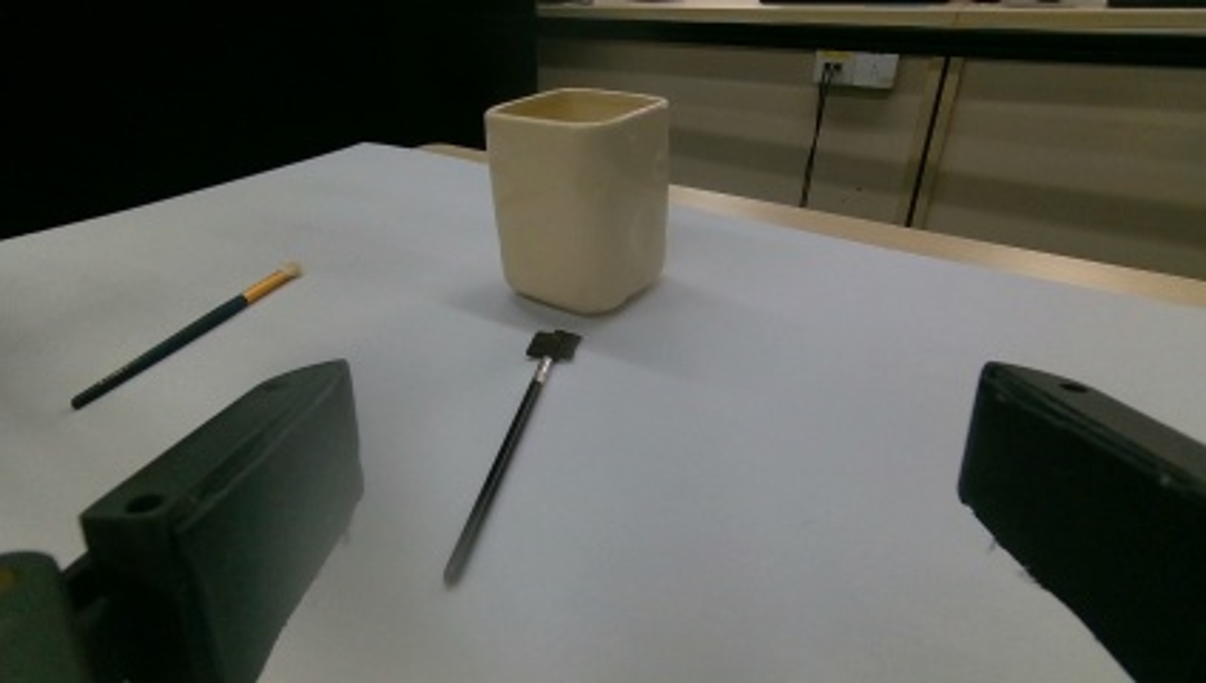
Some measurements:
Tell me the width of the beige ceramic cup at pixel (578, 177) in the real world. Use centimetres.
9.6
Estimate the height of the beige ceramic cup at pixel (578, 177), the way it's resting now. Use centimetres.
11.0
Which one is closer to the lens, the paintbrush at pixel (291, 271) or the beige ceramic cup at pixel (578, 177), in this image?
beige ceramic cup
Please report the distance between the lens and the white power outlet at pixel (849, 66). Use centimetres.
134.9
